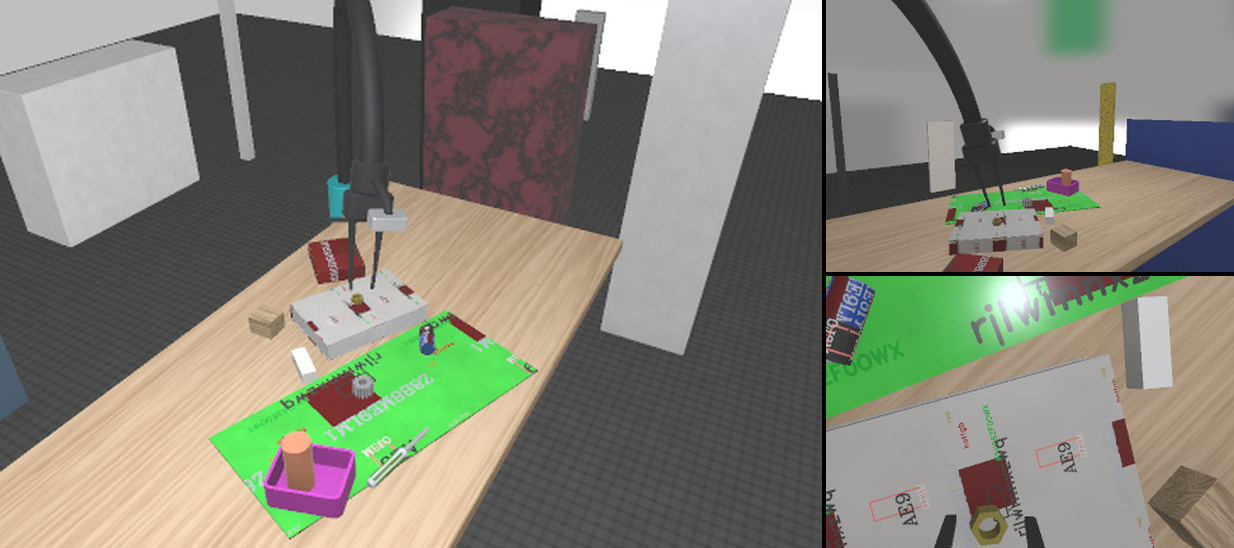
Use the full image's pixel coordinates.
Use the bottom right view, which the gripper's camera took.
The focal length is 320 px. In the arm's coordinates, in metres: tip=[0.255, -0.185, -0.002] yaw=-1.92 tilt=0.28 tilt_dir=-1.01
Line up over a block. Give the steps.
Block: pixel (1147, 343)
Where the gripper would land: (980, 491)
Error right in the image ~ 0.117 m
Error up in the image ~ 0.096 m
Image right, in the arm's axes = (cos(yaw), sin(yaw)) = (cos(-1.92), sin(-1.92)) = (-0.342, -0.940)
Image up, in the arm's axes = (-sin(yaw), cos(yaw)) = (0.940, -0.342)
Move = error right * image right + error up * image up = 0.117 * (-0.342, -0.940) + 0.096 * (0.940, -0.342) = (0.050, -0.143) m
New position = tip + move = (0.255, -0.185) + (0.050, -0.143) = (0.305, -0.328) m
Length of the move = sqrt(0.050**2 + (-0.143)**2) = 0.151 m
Already lined up (within 0.02 m)? 0.151 >= 0.02, so no
